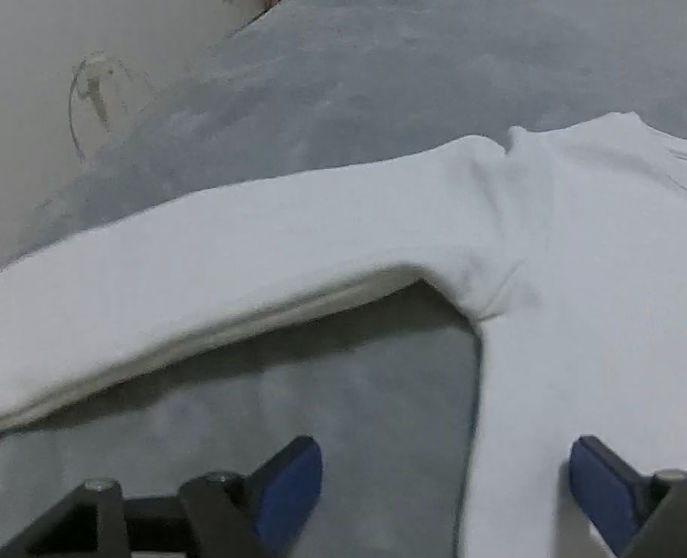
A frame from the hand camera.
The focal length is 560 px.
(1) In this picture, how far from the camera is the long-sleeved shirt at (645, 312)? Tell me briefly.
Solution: The distance from the camera to the long-sleeved shirt at (645, 312) is 18.4 cm.
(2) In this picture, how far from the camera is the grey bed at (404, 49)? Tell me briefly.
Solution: The distance from the camera to the grey bed at (404, 49) is 44.5 cm.
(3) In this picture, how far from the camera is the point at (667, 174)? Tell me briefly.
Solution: The distance from the camera to the point at (667, 174) is 26.1 cm.
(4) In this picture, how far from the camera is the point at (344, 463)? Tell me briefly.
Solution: The distance from the camera to the point at (344, 463) is 15.4 cm.
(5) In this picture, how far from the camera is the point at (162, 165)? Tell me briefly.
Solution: The distance from the camera to the point at (162, 165) is 30.0 cm.
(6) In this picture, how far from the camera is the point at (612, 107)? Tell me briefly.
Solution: The distance from the camera to the point at (612, 107) is 35.0 cm.
